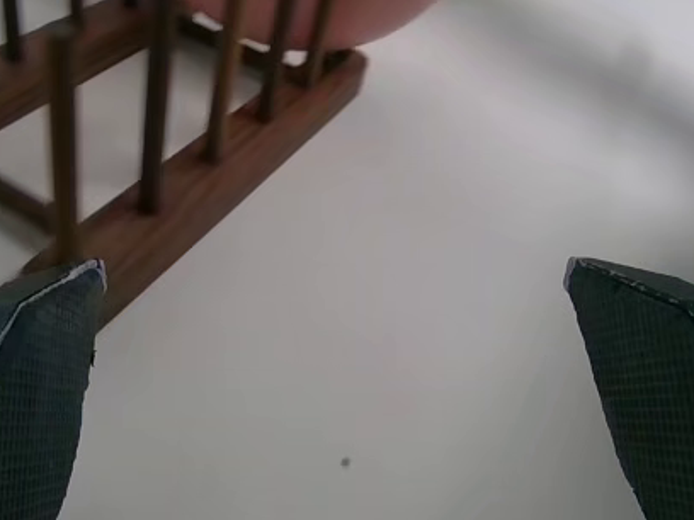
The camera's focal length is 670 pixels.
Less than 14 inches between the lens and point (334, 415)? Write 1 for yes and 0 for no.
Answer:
1
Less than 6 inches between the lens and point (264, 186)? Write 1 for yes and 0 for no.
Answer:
0
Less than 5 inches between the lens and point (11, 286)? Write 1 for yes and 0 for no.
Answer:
1
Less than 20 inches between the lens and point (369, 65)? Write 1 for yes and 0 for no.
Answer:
1
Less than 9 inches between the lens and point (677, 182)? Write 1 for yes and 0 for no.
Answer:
0
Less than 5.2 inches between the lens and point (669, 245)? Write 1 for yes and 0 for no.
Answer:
0
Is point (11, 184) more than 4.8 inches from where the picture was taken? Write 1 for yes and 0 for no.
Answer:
1
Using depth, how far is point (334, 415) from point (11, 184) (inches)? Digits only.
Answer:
5.3
